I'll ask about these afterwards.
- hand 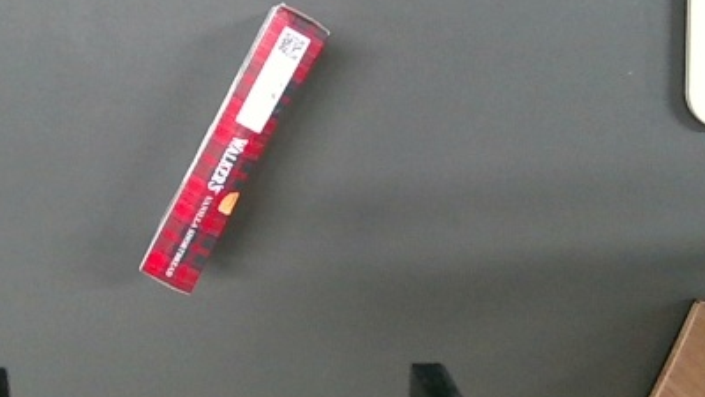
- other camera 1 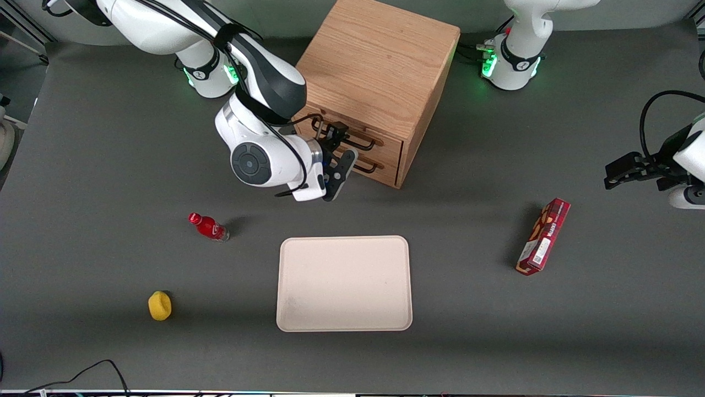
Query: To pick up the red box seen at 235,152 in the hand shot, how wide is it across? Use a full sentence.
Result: The red box seen at 235,152 in the hand shot measures 40 millimeters across.
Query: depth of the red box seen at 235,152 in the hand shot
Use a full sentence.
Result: The camera is separated from the red box seen at 235,152 in the hand shot by 483 millimeters.
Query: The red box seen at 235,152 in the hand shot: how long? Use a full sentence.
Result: At its longest, the red box seen at 235,152 in the hand shot measures roughly 216 millimeters.
